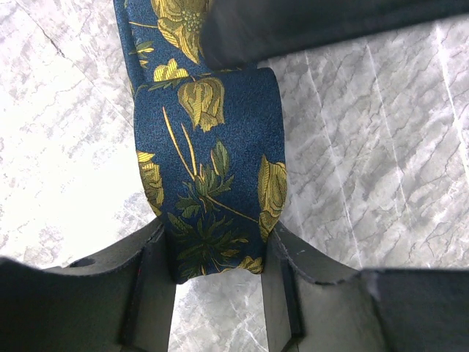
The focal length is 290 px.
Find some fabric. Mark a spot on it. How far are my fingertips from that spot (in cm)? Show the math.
Where the fingertips would meet: pixel (222, 212), depth ≈ 14.9 cm
Fabric: pixel (209, 127), depth ≈ 10.1 cm
Forward = object depth - fingertip depth = 10.1 - 14.9 = -4.8 cm
Right of the fingertips ≈ -0.3 cm
Down from the fingertips ≈ -3.5 cm
Straight-line distance = √(forward² + right² + down²) = √((-4.8)² + (-0.3)² + (-3.5)²) = 5.9 cm
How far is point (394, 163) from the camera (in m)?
0.165
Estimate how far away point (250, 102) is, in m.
0.102
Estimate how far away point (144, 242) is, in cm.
9.5
